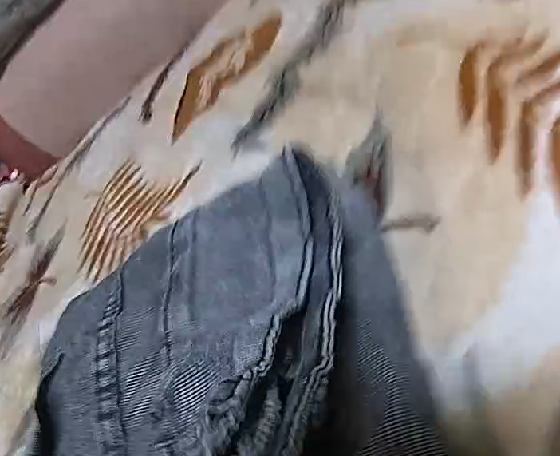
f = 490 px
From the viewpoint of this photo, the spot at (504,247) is 7.1 inches away.
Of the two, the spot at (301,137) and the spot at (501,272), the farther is the spot at (301,137).
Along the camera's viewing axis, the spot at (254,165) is 12.5 inches out.
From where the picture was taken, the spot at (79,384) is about 8.6 inches away.
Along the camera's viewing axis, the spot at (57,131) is 27.7 inches out.
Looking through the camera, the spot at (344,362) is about 6.9 inches away.
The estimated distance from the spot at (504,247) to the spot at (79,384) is 8.0 inches.
